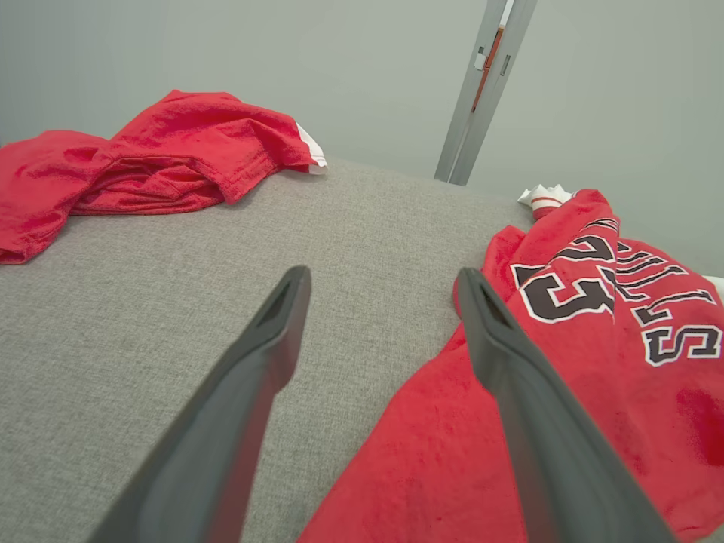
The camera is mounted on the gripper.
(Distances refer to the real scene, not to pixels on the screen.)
> What distance separates the spot at 455,434 from the spot at 43,467? Round it.
0.18 m.
> For the spot at 392,252 and the spot at 695,41, which is farther from the camera?
The spot at 695,41.
> Is it the spot at 43,467 or the spot at 415,71 that's closer to the camera?
The spot at 43,467.
> Calculate the distance from the spot at 392,252 to the spot at 186,161. Round it.
0.18 m.
> What's the depth of the spot at 186,161 in this frame? Round it.
0.29 m.
> How far off is the spot at 455,434 from whoever took this picture? Round it.
0.17 m.
> If you measured straight from the spot at 415,71 to the spot at 695,41 with a ruler, what would you get? Round it.
0.50 m.
